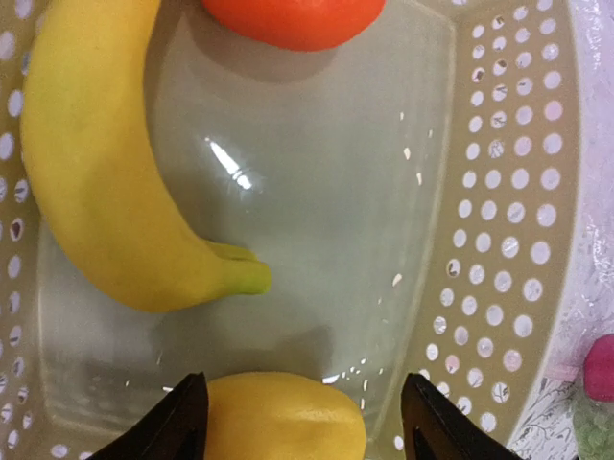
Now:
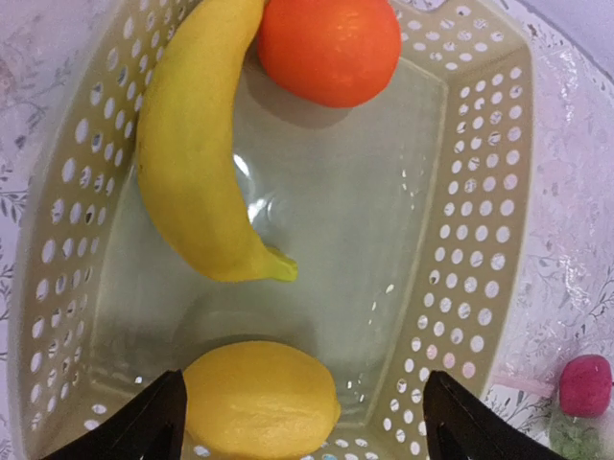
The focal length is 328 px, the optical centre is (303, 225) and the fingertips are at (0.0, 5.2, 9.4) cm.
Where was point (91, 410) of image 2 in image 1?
[51, 453]
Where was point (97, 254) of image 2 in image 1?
[22, 277]
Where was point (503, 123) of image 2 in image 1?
[534, 66]
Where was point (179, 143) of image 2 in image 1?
[53, 121]
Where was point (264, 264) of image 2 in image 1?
[213, 279]
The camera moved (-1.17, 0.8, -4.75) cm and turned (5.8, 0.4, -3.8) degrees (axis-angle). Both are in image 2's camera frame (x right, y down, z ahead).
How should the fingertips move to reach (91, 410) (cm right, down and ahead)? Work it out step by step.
Match in image 1: (51, 453)
Lens distortion: too large to triangulate
Depth ≈ 12.6 cm
Right of the camera ≈ -11.0 cm
Down from the camera ≈ 9.6 cm
Offset = (right, down, depth) − fingertips = (-11.0, 9.6, 12.6) − (0.0, 5.2, 9.4) = (-11.0, 4.4, 3.2) cm
If I closed now, would that point be between the fingertips? no
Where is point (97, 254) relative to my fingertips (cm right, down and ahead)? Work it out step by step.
Match in image 1: (22, 277)
Lens distortion: too large to triangulate
Depth ≈ 14.5 cm
Right of the camera ≈ -10.6 cm
Down from the camera ≈ 1.5 cm
Offset = (right, down, depth) − fingertips = (-10.6, 1.5, 14.5) − (0.0, 5.2, 9.4) = (-10.6, -3.7, 5.1) cm
If I closed now, would that point be between the fingertips? no
